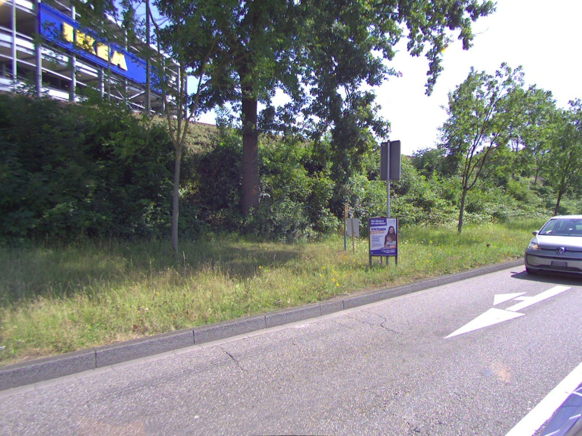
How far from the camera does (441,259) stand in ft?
29.6

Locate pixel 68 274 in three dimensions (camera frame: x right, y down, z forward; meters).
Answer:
(-3.91, 0.97, 6.40)

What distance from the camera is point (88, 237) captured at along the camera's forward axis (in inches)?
356

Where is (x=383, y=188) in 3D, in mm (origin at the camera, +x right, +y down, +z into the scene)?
(4706, -1441, 18397)

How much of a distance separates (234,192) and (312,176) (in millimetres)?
5690

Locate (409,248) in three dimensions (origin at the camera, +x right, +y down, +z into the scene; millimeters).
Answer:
(3749, 932, 11458)

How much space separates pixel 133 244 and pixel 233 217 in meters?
4.55

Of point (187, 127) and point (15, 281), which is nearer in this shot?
point (15, 281)

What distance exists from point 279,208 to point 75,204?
21.8 feet

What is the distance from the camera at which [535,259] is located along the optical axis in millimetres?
8626

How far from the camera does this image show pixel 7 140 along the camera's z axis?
417 inches

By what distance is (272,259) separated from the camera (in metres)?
9.08

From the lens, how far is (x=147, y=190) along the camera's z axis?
12.0 m

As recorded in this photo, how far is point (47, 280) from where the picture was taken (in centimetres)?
606

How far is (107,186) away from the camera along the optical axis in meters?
11.4

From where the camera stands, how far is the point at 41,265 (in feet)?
21.9

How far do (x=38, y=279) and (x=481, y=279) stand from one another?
8.68 m

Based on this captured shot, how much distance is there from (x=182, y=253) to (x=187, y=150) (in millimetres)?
8574

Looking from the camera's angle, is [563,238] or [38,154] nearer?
[563,238]

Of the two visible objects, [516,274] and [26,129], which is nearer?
[516,274]

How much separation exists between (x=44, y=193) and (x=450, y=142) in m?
30.5

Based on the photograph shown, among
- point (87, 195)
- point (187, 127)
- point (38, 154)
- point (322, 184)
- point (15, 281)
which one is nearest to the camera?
point (15, 281)

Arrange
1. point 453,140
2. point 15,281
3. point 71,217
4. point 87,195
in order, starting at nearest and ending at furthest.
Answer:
1. point 15,281
2. point 71,217
3. point 87,195
4. point 453,140
